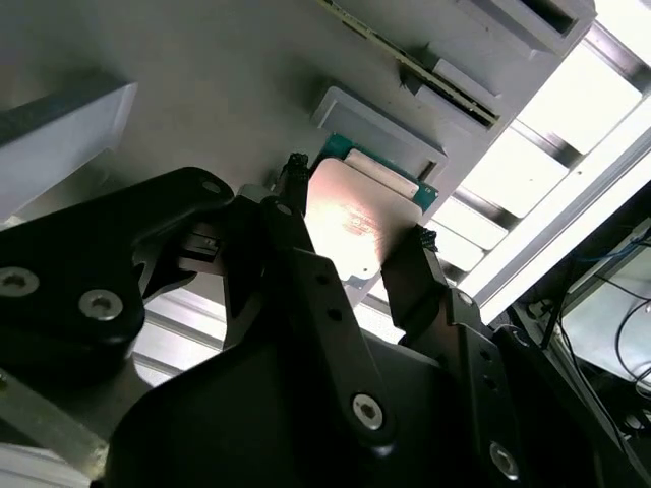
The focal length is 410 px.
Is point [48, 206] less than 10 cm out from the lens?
No.

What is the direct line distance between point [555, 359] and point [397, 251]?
~109.1 cm.

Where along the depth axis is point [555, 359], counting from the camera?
~103.2 cm.

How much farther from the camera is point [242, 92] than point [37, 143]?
~4.9 cm.

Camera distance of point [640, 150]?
~18.3 cm.

